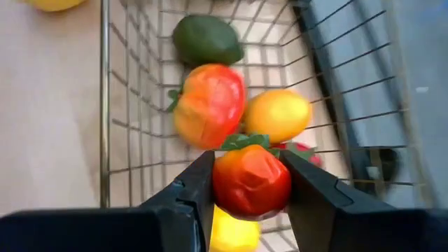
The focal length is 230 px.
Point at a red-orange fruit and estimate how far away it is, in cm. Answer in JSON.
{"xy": [211, 105], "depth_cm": 18.9}
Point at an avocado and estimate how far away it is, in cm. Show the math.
Pixel: (206, 39)
Edges: (172, 43), (238, 37)
Size in the image = √((238 - 172)² + (43 - 37)²) = 66 px
True size ≈ 6.8 cm
Distance = focal length · true size / size in the image = 230 · 6.8 / 66 = 23.7 cm
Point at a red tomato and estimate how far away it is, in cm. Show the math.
Pixel: (252, 183)
Edges: (252, 145), (252, 219)
Size in the image = 219 - 145 = 74 px
True size ≈ 2.8 cm
Distance = focal length · true size / size in the image = 230 · 2.8 / 74 = 8.7 cm
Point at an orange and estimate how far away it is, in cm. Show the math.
Pixel: (278, 115)
Edges: (249, 103), (306, 126)
Size in the image = √((306 - 249)² + (126 - 103)²) = 61 px
True size ≈ 6.7 cm
Distance = focal length · true size / size in the image = 230 · 6.7 / 61 = 25.3 cm
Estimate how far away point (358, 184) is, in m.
0.292
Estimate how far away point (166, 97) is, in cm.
25.4
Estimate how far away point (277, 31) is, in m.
0.305
